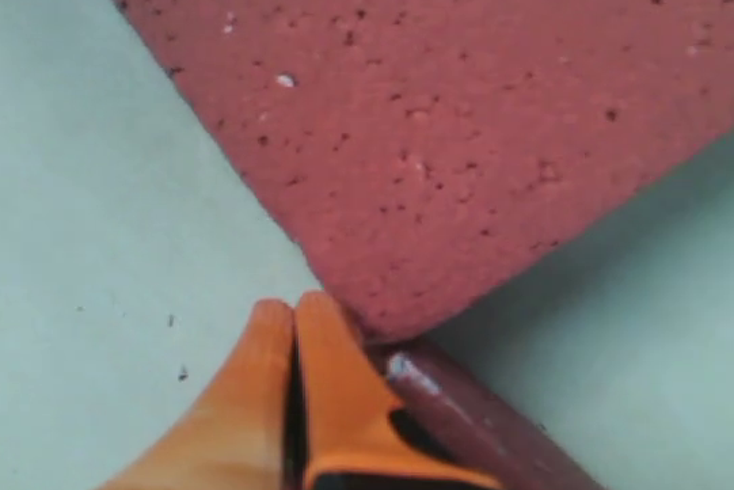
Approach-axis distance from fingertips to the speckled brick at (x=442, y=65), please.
0.014 meters
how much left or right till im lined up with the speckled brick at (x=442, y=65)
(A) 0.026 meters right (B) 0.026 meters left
(A)
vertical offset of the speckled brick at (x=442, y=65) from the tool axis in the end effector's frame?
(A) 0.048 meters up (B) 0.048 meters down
(A)
